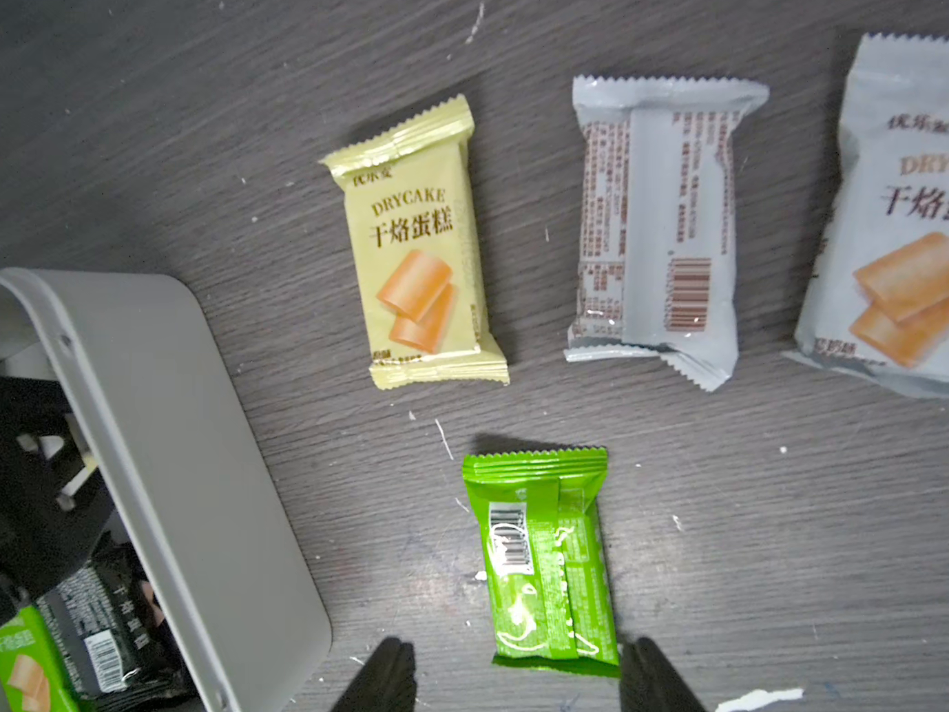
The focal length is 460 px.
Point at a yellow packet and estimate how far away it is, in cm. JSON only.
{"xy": [400, 175], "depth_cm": 15.8}
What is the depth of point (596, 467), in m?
0.170
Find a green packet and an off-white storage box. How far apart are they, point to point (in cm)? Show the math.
Green packet: at (529, 490), depth ≈ 17.3 cm
Off-white storage box: at (116, 330), depth ≈ 16.7 cm
Offset across the image ≈ 15.9 cm
Depth offset = 17.3 − 16.7 = 0.6 cm
Total distance = √(offset across the image² + depth offset²) = √(15.9² + 0.6²) = 15.9 cm
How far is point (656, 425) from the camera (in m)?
0.167
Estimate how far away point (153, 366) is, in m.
0.176
